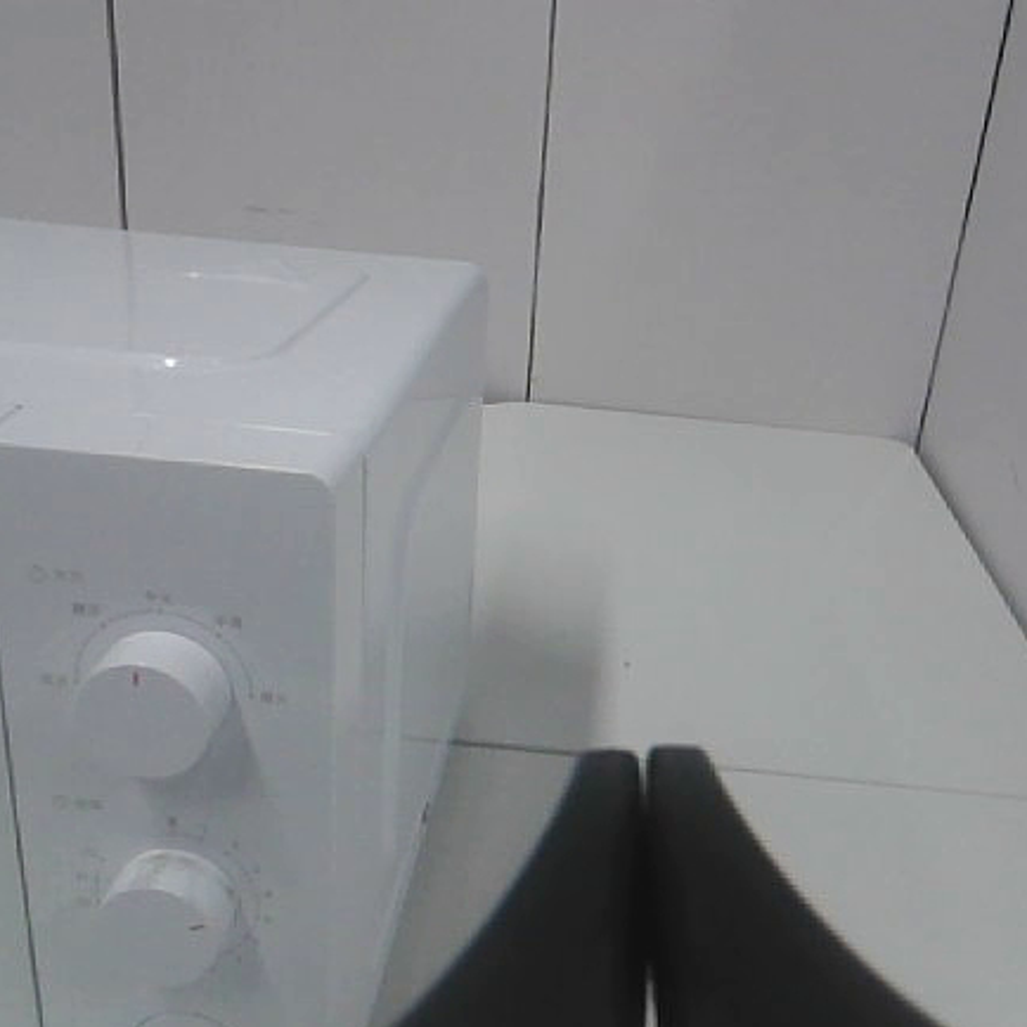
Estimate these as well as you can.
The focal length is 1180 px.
I'd like to know the width of the timer knob @ (154,699).
A: 0.6 in B: 0.9 in C: 1.4 in
C
Depth reading at the timer knob @ (154,699)?
A: 12.1 in B: 21.8 in C: 3.7 in D: 6.7 in
A
Estimate how far from the lens the microwave @ (171,467) is.
A: 11.5 in B: 6.1 in
A
